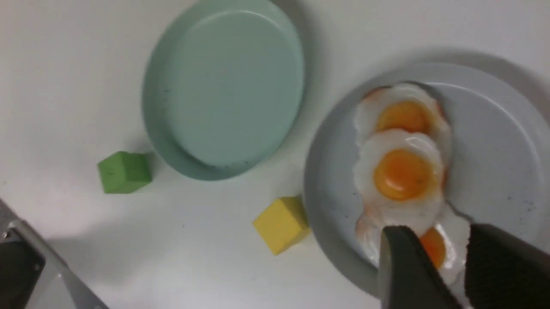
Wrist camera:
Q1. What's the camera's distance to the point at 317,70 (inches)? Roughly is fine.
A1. ~14 in

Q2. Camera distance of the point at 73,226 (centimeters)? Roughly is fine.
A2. ~47 cm

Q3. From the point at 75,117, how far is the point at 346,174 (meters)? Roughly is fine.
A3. ~0.35 m

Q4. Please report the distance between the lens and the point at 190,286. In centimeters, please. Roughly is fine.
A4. ~40 cm

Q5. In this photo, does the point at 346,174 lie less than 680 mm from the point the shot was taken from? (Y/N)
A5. Y

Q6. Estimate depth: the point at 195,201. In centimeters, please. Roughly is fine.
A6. ~40 cm

